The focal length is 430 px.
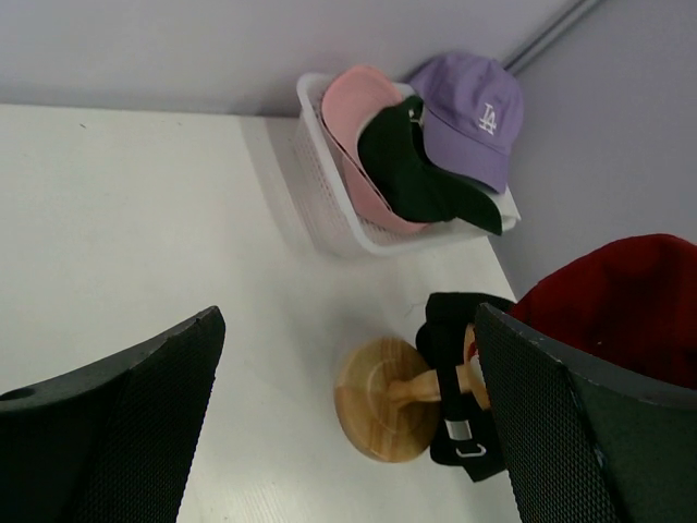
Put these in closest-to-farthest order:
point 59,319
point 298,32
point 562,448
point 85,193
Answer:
point 562,448 < point 59,319 < point 85,193 < point 298,32

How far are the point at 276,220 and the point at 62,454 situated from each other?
506mm

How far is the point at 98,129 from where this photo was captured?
476 mm

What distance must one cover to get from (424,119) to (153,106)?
1.283 feet

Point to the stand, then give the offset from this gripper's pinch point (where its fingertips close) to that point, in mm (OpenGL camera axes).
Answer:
(392,414), offset (50, -163, -363)

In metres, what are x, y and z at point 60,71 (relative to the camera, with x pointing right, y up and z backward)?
(-0.304, 0.202, -0.439)

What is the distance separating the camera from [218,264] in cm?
49.4

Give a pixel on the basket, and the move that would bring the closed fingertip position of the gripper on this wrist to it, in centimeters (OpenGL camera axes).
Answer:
[321, 201], offset (-3.8, 10.1, -41.0)

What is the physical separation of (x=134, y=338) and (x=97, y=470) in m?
0.38

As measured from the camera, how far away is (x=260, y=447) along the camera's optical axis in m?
0.44

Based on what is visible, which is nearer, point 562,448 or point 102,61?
point 562,448

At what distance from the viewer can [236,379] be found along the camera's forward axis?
1.496ft

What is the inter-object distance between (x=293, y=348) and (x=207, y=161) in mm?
258

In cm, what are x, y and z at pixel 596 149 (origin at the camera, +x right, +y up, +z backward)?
(41.6, 19.6, -71.9)

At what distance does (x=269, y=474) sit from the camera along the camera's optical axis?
17.23 inches

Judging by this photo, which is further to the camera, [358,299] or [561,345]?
[358,299]

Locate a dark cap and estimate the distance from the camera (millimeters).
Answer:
(419, 180), 566 millimeters

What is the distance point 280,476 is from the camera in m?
0.44

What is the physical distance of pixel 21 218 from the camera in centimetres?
40.1

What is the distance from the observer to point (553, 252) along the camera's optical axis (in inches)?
31.54
